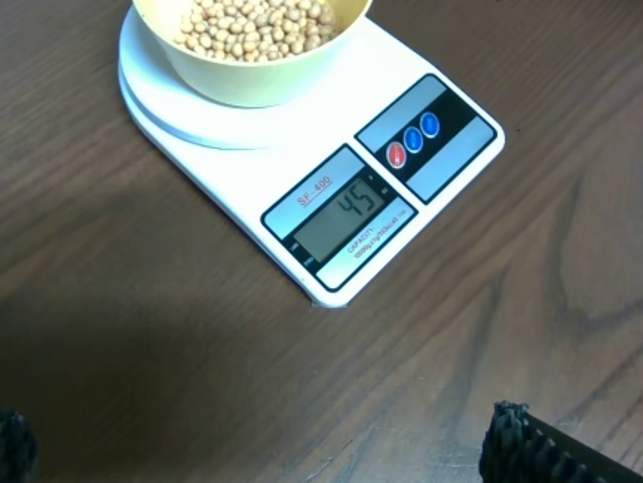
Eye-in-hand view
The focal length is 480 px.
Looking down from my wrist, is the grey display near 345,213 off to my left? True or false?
false

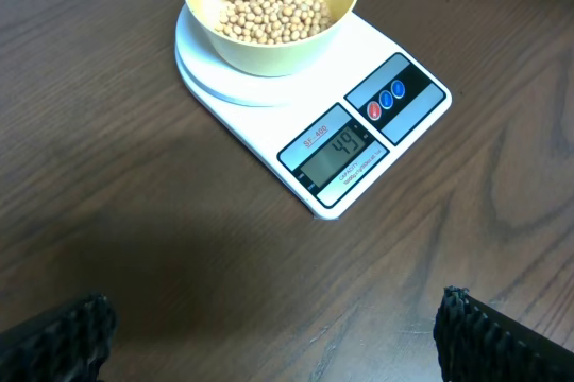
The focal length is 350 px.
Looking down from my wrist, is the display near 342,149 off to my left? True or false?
false

